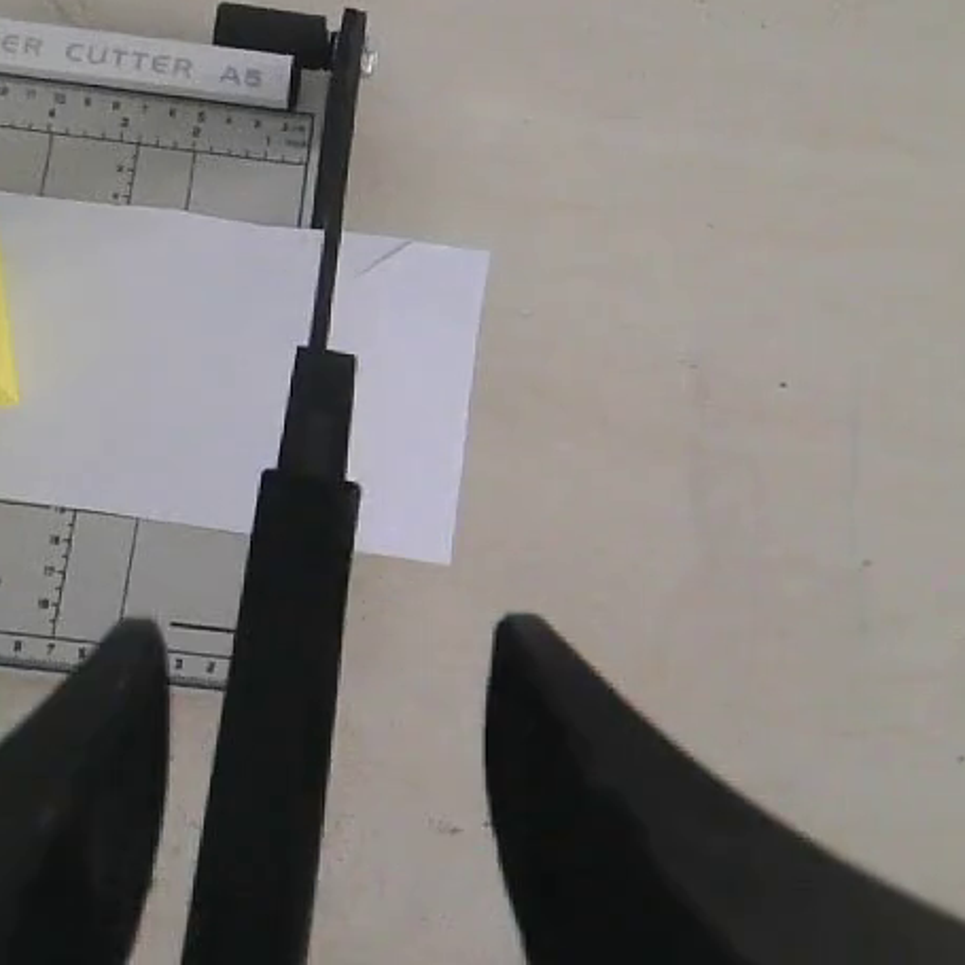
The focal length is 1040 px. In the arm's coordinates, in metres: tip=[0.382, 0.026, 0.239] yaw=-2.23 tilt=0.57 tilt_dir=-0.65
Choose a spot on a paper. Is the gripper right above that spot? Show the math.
Paper: at (160, 323)
Spot straight below the gripper: (326, 673)
Error right in the picture ~ -0.056 m
Error up in the picture ~ 0.107 m
Picture right, in the arm's axes = (cos(yaw), sin(yaw)) = (cos(-2.23), sin(-2.23)) = (-0.612, -0.790)
Picture up, in the arm's axes = (-sin(yaw), cos(yaw)) = (0.790, -0.612)
Move = error right * picture right + error up * picture up = -0.056 * (-0.612, -0.790) + 0.107 * (0.790, -0.612) = (0.119, -0.021) m
Target = tip + move = (0.382, 0.026) + (0.119, -0.021) = (0.501, 0.005) m
Distance to move = sqrt(0.119**2 + (-0.021)**2) = 0.121 m
Lined up (within 0.02 m)? 0.121 >= 0.02, so no
